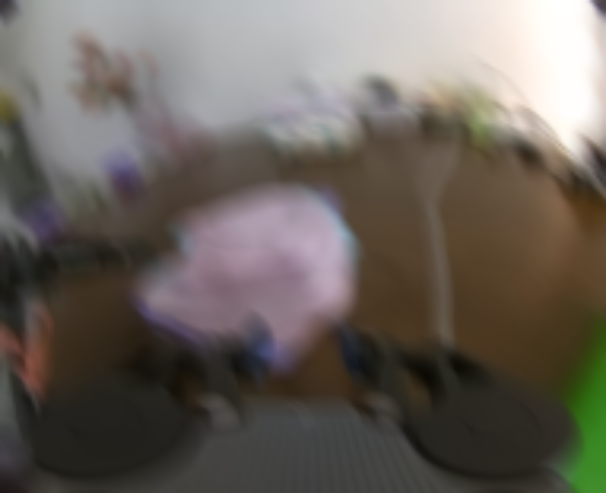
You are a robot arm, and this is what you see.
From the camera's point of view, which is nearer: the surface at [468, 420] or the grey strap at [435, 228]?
That's the surface at [468, 420].
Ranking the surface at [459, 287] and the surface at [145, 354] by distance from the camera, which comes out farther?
the surface at [459, 287]
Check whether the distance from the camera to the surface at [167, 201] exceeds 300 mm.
yes
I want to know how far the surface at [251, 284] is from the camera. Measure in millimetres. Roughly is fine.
The camera is 188 mm from the surface at [251, 284].
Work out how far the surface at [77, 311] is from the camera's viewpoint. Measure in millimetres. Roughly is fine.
The surface at [77, 311] sits about 273 mm away.
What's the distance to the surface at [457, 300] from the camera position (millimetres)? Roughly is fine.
It's roughly 185 mm from the lens.
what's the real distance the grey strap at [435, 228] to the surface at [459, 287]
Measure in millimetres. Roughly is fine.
roughly 82 mm
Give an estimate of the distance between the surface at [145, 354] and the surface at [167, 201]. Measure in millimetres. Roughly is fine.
~471 mm
